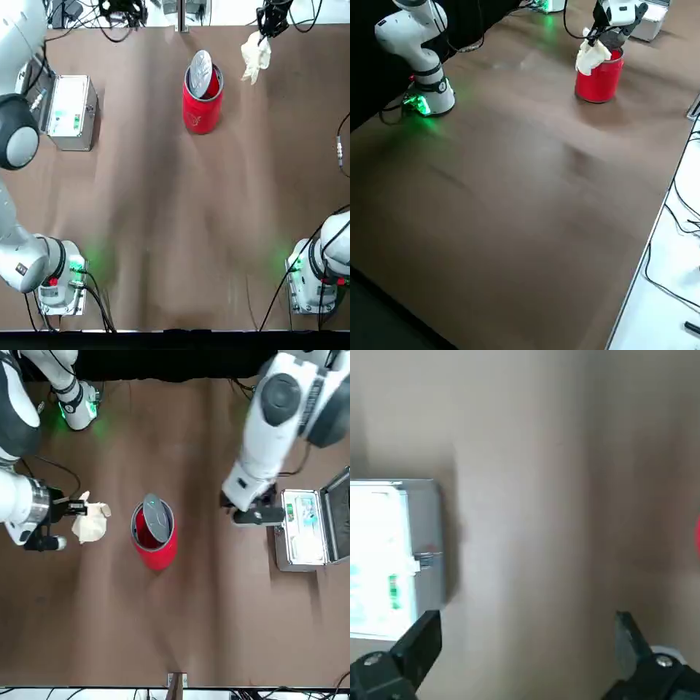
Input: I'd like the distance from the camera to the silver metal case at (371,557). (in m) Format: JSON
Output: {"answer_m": 0.479}
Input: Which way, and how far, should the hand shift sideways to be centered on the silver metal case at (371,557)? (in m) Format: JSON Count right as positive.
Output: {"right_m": -0.279}
